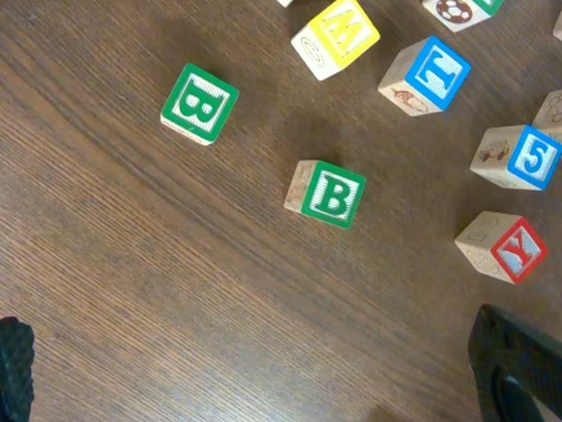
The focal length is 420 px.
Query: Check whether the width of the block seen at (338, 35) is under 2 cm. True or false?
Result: false
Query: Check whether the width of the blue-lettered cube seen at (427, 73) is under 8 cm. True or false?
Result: true
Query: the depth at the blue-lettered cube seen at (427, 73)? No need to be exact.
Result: about 23 cm
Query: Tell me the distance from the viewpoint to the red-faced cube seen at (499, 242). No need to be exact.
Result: about 24 cm
